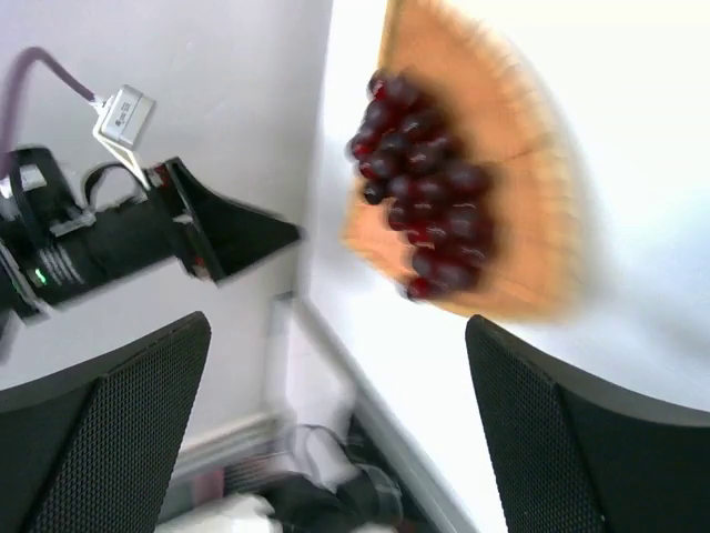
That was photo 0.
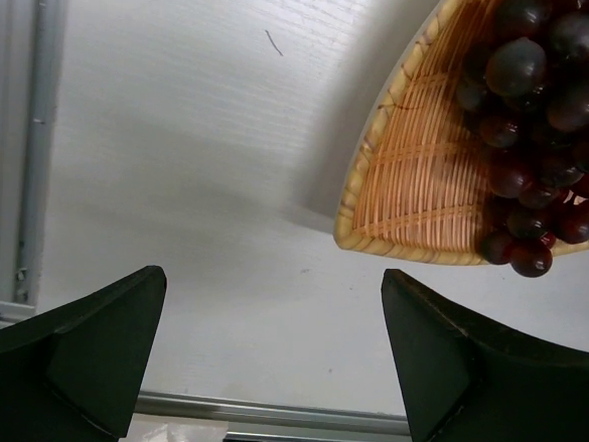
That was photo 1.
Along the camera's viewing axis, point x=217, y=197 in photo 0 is 37.1cm out.
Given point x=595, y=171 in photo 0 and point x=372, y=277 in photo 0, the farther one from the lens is point x=372, y=277 in photo 0.
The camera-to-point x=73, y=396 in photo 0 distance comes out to 7.8cm.
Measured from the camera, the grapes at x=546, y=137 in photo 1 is 17.5cm away.
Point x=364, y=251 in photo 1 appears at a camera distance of 20.9cm.
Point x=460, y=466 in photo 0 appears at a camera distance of 39.8cm.
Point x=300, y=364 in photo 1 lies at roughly 30.4cm from the camera.
